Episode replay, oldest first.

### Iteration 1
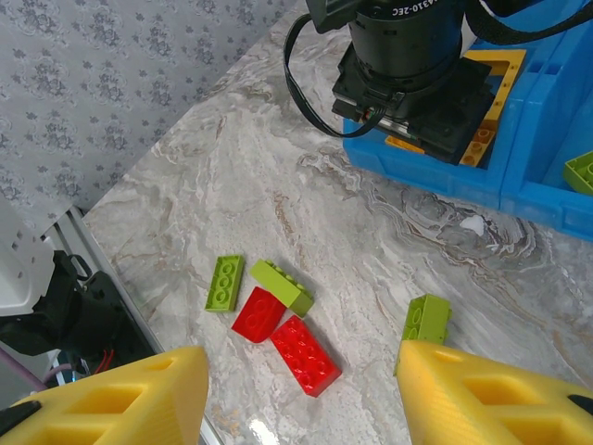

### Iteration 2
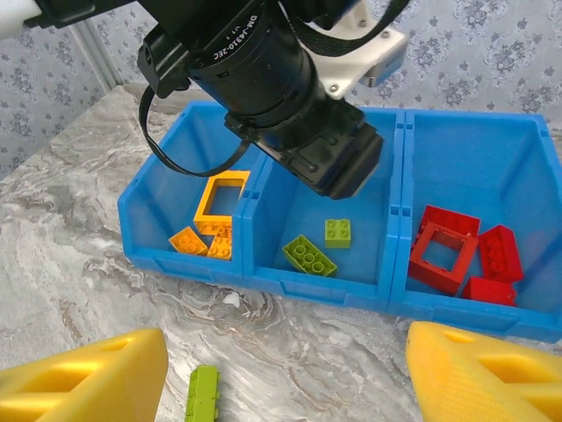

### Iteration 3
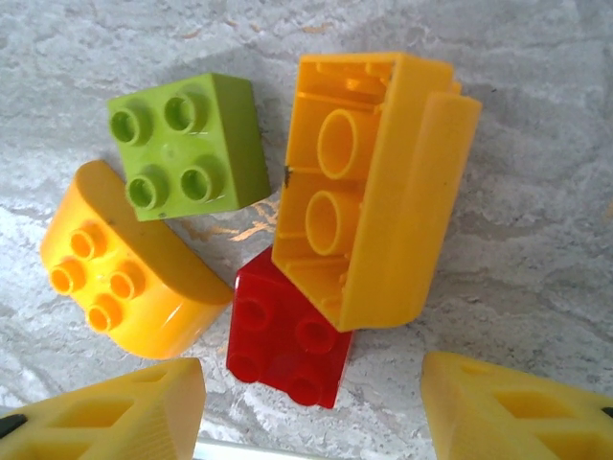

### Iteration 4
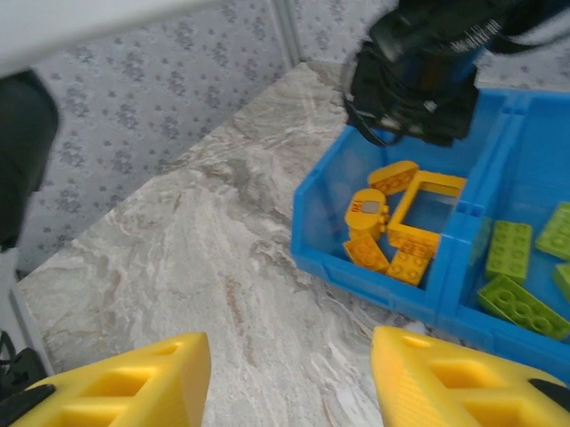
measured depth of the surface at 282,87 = 0.740 m
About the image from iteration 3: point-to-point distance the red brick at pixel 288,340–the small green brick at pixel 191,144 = 0.053 m
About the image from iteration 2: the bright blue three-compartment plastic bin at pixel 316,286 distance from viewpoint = 0.350 m
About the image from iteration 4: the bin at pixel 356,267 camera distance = 0.334 m
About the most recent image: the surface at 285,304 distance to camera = 0.389 m
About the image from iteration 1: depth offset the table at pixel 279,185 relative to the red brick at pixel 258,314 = 0.109 m
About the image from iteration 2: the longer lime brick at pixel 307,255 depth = 0.414 m
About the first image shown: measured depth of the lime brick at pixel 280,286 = 0.338 m
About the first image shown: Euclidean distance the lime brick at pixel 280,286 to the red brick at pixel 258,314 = 0.036 m
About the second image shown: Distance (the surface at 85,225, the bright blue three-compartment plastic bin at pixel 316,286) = 0.382 m
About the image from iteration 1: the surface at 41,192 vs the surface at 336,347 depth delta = 0.285 m
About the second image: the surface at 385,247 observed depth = 0.315 m
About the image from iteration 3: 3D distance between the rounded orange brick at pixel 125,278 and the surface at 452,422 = 0.087 m
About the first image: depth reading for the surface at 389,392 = 0.283 m
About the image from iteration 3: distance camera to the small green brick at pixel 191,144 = 0.088 m
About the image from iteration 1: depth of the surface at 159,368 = 0.077 m
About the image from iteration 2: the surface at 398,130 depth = 0.405 m
